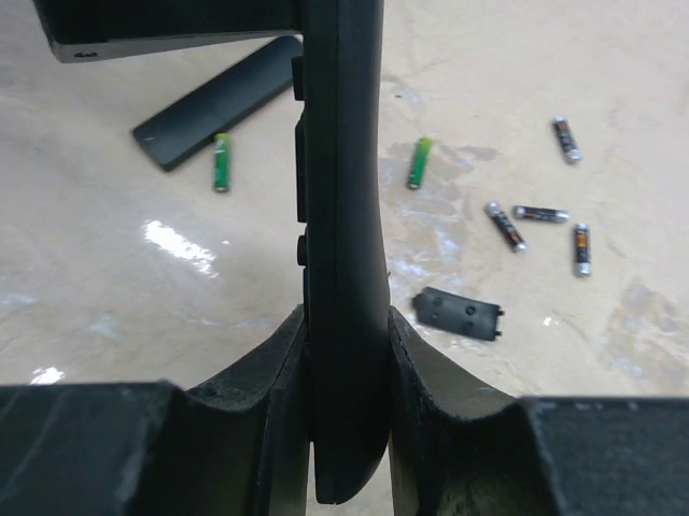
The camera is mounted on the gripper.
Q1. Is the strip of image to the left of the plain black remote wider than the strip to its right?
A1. No.

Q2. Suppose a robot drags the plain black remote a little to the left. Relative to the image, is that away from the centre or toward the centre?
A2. Away from the centre.

